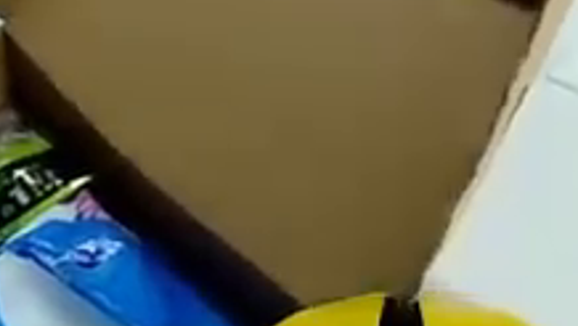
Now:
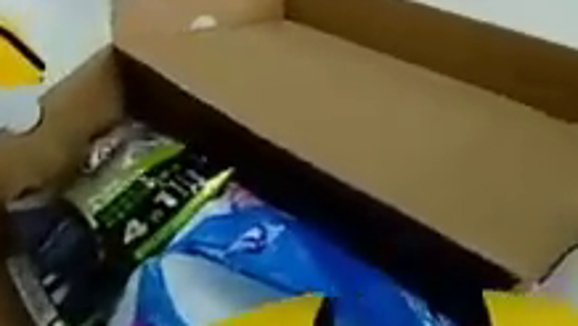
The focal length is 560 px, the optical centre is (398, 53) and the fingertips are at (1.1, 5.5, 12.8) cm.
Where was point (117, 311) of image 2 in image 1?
out of view
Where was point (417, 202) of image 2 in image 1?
[260, 241]
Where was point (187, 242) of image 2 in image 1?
[23, 243]
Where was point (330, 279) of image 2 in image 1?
[157, 309]
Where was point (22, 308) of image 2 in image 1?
out of view
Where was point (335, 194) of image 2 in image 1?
[180, 220]
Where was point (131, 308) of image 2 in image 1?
out of view
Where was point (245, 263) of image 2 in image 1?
[74, 276]
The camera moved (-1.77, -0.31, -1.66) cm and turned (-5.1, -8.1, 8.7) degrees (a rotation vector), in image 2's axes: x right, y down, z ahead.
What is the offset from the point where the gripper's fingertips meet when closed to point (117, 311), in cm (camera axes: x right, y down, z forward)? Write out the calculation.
Match in image 1: out of view, so can't triangulate
Depth ~ 18.8 cm
Right of the camera ~ -11.3 cm
Down from the camera ~ 10.4 cm
From the fingertips = (right, down, depth) - fingertips = (-11.3, 10.4, 18.8) - (1.1, 5.5, 12.8) = (-12.4, 4.9, 6.0) cm
Would the fingertips close on that exact spot? no
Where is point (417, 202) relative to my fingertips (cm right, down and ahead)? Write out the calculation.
Match in image 1: (260, 241)
Lens distortion: too large to triangulate
Depth ~ 19.6 cm
Right of the camera ~ 0.7 cm
Down from the camera ~ 5.4 cm
From the fingertips = (right, down, depth) - fingertips = (0.7, 5.4, 19.6) - (1.1, 5.5, 12.8) = (-0.4, -0.1, 6.8) cm
Would the fingertips close on that exact spot? no
